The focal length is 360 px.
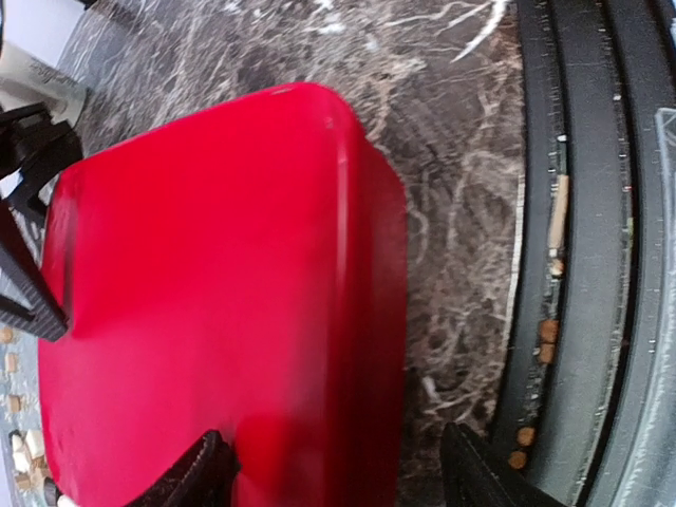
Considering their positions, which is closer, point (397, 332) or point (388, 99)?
point (397, 332)

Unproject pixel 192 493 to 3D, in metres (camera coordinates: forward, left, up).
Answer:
(0.063, 0.029, -0.052)

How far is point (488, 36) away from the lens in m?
0.136

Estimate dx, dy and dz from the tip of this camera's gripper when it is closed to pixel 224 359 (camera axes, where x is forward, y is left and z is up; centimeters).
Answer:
(0.2, 3.1, 2.5)

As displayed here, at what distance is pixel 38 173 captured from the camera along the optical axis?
0.170m

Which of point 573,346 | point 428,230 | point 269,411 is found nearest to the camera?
point 269,411

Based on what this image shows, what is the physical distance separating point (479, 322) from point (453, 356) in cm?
1.6

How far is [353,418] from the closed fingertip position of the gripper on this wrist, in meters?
0.016

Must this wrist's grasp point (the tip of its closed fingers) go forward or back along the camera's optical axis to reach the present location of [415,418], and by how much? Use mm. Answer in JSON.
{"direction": "forward", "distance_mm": 38}

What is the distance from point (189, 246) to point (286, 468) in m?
0.070

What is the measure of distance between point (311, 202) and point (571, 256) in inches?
3.81

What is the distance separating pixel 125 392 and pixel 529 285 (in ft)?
0.506

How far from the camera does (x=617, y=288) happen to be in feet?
0.334

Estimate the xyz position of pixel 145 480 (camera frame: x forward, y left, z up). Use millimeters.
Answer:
(105, 68, -84)

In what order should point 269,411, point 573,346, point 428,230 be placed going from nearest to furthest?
point 269,411
point 573,346
point 428,230

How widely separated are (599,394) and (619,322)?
0.027m

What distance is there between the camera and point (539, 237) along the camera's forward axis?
11.9cm

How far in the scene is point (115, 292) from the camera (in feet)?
0.400

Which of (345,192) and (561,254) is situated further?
(561,254)

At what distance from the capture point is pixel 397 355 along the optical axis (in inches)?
4.79

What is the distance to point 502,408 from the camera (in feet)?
0.379

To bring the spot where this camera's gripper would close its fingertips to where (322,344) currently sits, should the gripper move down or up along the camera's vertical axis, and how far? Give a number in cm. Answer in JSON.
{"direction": "up", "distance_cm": 3.3}

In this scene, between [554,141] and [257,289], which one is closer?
[257,289]

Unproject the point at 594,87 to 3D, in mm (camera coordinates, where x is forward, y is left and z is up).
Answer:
(111, -110, 70)

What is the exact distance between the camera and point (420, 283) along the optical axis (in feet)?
0.451

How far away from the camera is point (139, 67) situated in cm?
27.7

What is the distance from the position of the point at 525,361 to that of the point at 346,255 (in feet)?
0.274
